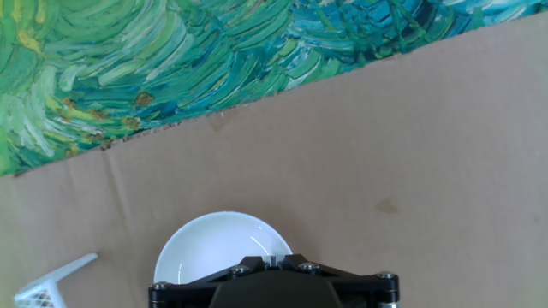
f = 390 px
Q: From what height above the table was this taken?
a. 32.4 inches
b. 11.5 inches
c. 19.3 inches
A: b
